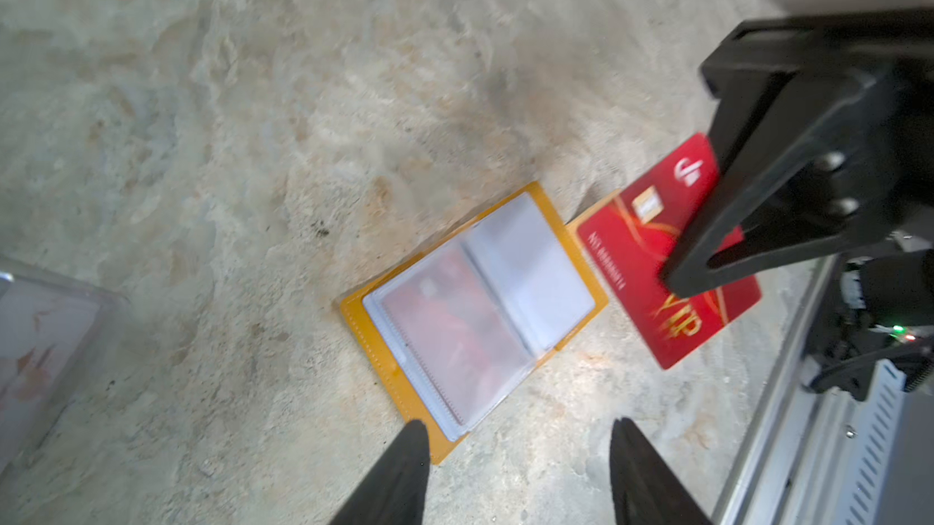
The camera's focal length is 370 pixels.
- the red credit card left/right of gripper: right
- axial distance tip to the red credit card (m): 0.059
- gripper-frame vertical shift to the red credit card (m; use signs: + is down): -0.023
